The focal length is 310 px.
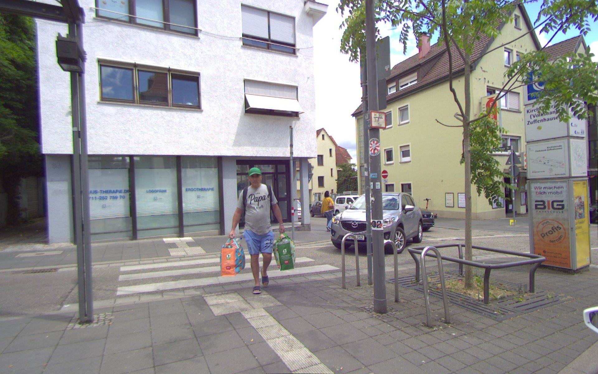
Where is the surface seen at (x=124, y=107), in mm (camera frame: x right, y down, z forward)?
(-5446, -2415, 9441)

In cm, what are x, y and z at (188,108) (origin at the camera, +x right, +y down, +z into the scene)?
(-380, -261, 1036)

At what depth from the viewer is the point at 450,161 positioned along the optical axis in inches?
774

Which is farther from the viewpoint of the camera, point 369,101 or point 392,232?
point 392,232

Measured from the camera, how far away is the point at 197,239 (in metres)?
9.44

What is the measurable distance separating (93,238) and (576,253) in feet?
39.6

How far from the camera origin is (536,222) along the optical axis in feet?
20.9

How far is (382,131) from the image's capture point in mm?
25448

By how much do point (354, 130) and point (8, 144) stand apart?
24270mm

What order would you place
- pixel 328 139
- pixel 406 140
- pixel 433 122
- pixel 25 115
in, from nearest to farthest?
1. pixel 25 115
2. pixel 433 122
3. pixel 406 140
4. pixel 328 139

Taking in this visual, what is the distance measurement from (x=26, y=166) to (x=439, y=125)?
72.1ft

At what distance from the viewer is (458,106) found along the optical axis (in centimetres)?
471

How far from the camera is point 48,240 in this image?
871cm

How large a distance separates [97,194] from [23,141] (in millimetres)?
3875

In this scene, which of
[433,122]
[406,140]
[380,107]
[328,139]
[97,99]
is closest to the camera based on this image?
[380,107]

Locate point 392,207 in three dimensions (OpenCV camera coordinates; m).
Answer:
(2.51, 0.48, 8.44)

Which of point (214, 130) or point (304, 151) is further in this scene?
point (304, 151)

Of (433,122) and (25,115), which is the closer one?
(25,115)

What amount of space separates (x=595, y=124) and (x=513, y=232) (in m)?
22.8

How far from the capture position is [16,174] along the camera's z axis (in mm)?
13321

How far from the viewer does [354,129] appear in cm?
2906

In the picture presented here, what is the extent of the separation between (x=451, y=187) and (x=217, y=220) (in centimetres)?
1529

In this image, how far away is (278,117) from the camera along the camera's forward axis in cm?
1193
